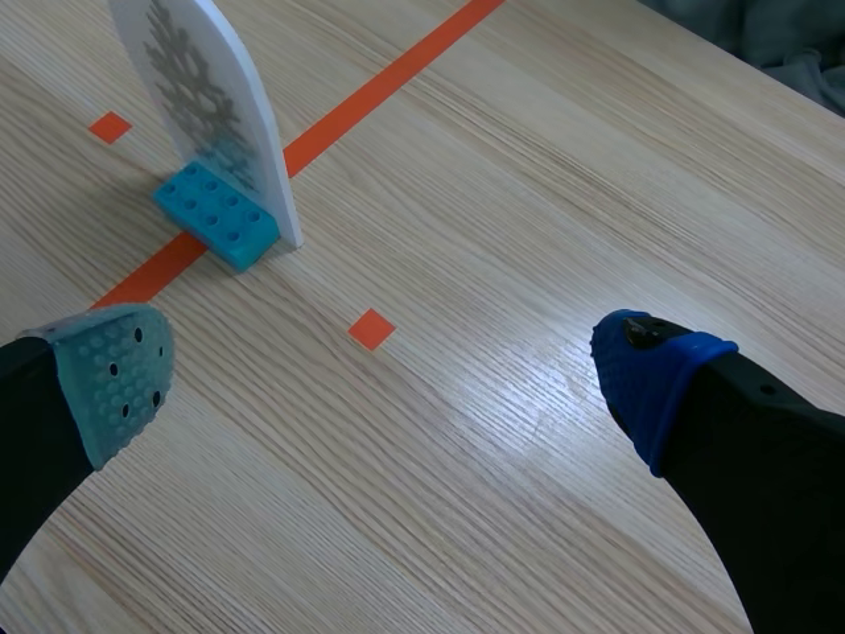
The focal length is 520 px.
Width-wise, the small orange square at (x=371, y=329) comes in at 1.9 centimeters.
